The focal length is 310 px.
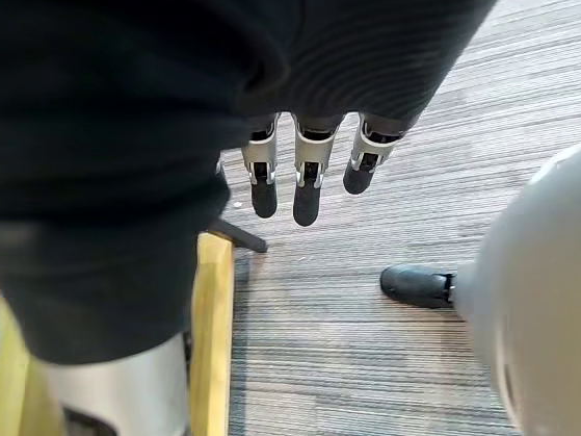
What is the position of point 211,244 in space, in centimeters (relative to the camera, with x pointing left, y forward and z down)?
(13.4, 52.3, 4.4)

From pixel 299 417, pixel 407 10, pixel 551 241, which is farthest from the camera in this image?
pixel 299 417

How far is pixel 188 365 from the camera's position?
0.223ft

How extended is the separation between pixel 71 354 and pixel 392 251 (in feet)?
1.745

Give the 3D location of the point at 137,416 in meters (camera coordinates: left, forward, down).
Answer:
(0.026, 0.052, 0.034)

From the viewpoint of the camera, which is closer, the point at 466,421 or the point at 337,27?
the point at 337,27

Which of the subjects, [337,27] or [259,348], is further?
[259,348]

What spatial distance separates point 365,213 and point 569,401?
443mm

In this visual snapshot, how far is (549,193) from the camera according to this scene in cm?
14.6

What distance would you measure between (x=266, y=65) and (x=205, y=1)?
0.051 ft

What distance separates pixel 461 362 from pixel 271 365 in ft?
1.010

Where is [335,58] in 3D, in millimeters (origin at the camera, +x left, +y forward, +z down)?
(-8, 59, -29)

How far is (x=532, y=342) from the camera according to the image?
0.150 m

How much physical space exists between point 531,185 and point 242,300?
0.528m

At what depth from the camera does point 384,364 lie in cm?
50.0

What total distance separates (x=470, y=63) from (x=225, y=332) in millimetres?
630

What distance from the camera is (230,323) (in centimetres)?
51.7

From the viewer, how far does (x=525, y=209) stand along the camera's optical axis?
0.519 feet

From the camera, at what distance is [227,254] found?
1.765ft

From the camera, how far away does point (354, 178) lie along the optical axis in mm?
169

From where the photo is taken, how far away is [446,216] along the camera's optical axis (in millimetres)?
521

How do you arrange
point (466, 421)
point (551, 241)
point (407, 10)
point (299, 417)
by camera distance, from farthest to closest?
point (299, 417), point (466, 421), point (551, 241), point (407, 10)
